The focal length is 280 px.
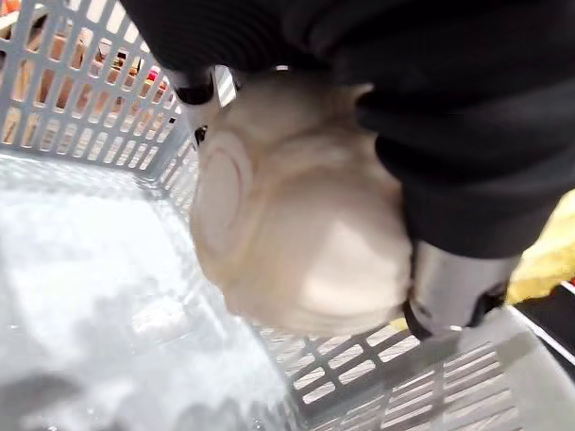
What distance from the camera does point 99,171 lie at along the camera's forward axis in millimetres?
289

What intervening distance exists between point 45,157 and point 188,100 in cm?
21.4

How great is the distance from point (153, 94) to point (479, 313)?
0.29 m

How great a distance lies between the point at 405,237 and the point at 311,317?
0.113ft

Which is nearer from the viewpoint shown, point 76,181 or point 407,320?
point 407,320

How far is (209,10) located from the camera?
0.226 ft

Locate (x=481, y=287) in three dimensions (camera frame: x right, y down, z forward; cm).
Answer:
(4.7, 1.7, 6.8)

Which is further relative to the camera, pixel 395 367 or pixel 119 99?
pixel 119 99

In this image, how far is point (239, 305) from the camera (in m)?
0.09

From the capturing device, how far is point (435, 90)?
0.156 feet

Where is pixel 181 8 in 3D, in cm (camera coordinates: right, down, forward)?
(-2.4, -4.8, 6.9)

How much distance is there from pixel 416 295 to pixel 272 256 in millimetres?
42

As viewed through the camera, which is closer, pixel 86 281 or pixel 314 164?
pixel 314 164

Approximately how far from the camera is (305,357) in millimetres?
255

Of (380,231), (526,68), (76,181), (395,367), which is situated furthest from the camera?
(76,181)

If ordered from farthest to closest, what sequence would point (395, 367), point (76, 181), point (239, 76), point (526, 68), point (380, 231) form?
point (76, 181) → point (395, 367) → point (239, 76) → point (380, 231) → point (526, 68)

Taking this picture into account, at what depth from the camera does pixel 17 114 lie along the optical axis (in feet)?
0.73

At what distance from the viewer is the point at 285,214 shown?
80 mm

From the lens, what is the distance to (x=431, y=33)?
4.3cm

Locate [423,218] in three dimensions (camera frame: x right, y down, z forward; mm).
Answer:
(31, 1, 65)

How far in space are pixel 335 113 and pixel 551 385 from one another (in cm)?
14.3

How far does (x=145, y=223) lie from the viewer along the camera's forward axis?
11.11 inches
